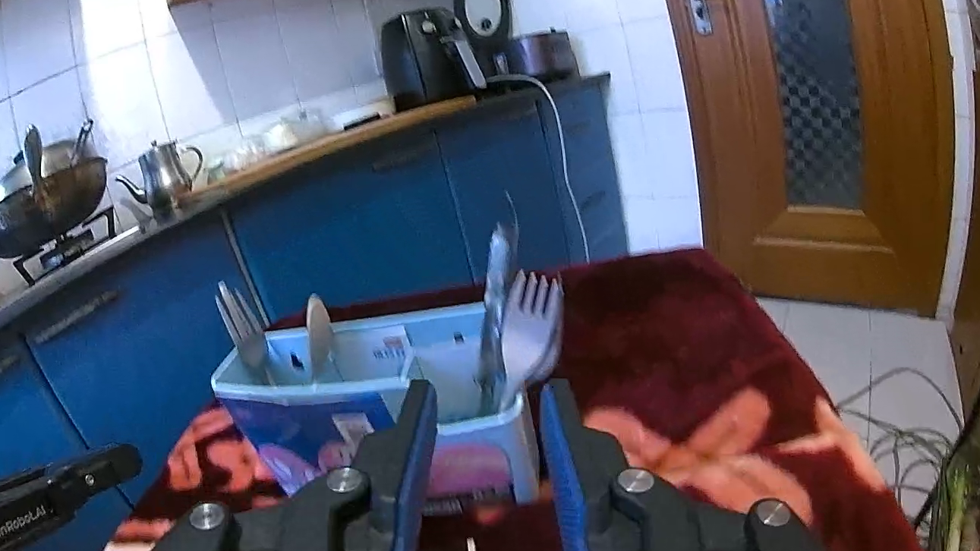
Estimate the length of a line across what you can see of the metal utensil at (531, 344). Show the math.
Actual span ~ 2.6 cm
Edges: (502, 338), (550, 349)
Span in the image = sqrt((550 - 502)**2 + (349 - 338)**2) = 49 px
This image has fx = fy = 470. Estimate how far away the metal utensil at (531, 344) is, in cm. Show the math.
Depth = focal length * actual span / span in the image = 470 * 2.6 / 49 = 24.9 cm
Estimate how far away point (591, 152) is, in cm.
140.3
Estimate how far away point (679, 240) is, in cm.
151.5
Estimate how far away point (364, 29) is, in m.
1.30
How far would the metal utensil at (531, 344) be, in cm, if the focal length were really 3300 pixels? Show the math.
Depth = focal length * actual span / span in the image = 3300 * 2.6 / 49 = 175.1 cm
